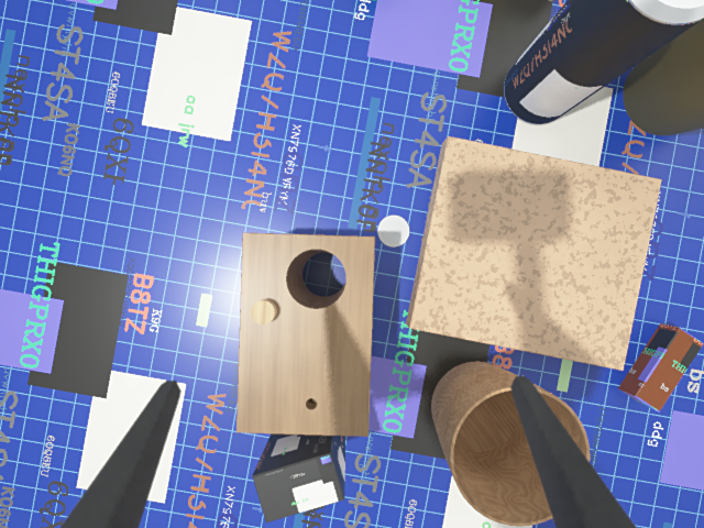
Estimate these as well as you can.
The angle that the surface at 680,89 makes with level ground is 81°.
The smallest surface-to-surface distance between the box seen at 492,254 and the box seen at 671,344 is 0.7 in.
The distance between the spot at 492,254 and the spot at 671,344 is 5.8 in.
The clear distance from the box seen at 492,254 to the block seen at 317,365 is 1.2 in.
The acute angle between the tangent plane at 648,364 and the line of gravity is 1°.
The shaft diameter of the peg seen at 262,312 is 0.5 in.
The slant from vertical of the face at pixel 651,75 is 9°.
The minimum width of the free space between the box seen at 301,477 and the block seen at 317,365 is 0.2 in.
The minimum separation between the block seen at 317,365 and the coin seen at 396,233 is 0.4 in.
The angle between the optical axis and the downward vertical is 1°.
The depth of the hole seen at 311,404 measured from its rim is 0.4 in.
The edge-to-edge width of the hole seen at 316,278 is 1.3 in.
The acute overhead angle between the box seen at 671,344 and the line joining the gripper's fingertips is 57°.
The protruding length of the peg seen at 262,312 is 0.3 in.
